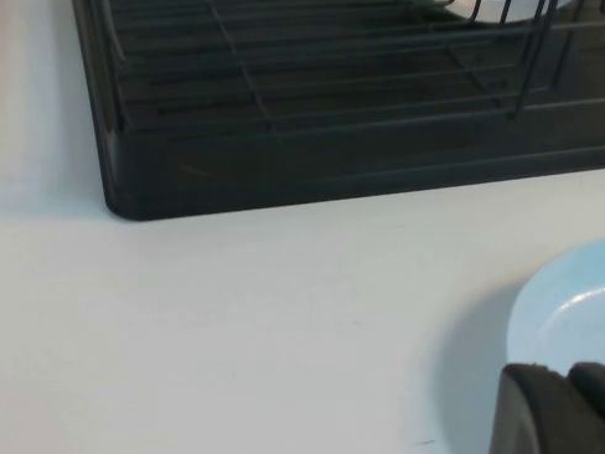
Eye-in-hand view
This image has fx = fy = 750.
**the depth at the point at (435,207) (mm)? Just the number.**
383

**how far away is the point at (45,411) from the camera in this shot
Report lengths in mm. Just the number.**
278

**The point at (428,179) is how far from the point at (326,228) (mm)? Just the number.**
69

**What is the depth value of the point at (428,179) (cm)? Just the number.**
40.1

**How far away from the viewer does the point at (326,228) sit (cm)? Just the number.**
36.7

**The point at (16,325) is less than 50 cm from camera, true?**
yep

